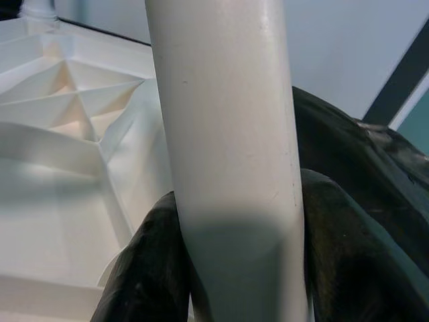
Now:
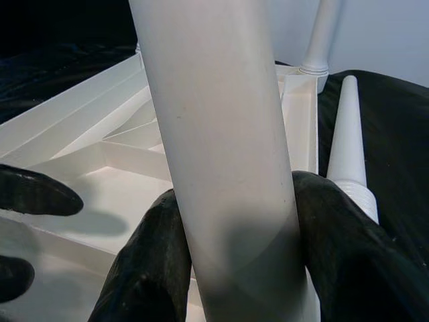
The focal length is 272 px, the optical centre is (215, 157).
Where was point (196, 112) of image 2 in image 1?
moved
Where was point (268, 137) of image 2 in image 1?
moved
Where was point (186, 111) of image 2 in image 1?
moved
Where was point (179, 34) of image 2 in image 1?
moved
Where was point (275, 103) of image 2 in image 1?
moved
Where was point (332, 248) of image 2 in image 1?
on the gripper
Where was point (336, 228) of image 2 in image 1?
on the gripper
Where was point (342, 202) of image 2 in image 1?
on the gripper
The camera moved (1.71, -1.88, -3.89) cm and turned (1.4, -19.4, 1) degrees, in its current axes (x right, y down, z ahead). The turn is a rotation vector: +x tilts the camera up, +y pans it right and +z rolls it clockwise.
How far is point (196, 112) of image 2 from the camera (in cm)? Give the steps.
Match in image 1: it moved, so can't triangulate
Depth ≈ 6.6 cm
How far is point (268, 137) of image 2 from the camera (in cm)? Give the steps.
Match in image 1: it moved, so can't triangulate
Depth ≈ 6.9 cm
